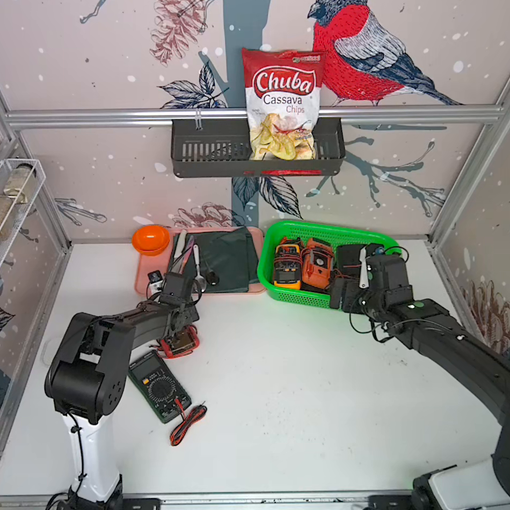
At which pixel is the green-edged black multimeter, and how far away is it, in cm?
(163, 393), 88.4 cm
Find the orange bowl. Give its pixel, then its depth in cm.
(148, 240), 117.2 cm
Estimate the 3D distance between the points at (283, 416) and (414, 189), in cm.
77.7
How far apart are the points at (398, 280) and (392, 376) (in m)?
0.384
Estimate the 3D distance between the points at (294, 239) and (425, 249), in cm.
42.3
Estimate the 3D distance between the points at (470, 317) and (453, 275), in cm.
15.2
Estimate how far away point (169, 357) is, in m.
0.944
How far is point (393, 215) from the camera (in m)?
1.233
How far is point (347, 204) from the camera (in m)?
1.204
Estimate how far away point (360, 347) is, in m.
0.991
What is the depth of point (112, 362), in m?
0.533
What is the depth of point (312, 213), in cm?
122.0
